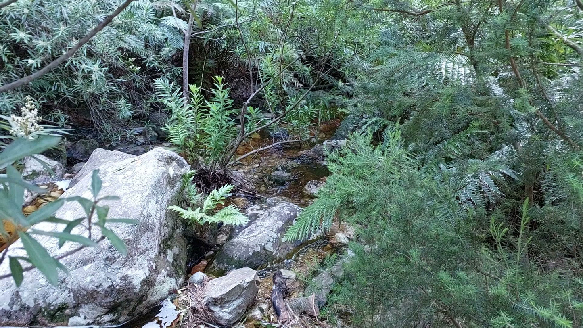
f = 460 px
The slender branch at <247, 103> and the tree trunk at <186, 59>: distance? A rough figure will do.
About 34 inches.
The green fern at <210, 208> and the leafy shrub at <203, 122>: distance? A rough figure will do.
About 31 inches.
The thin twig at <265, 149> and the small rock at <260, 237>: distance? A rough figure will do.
About 52 inches.
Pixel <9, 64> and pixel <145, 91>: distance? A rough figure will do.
About 47 inches.
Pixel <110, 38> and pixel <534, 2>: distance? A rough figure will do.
About 127 inches.
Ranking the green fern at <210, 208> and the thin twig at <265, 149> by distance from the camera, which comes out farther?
The thin twig is further.
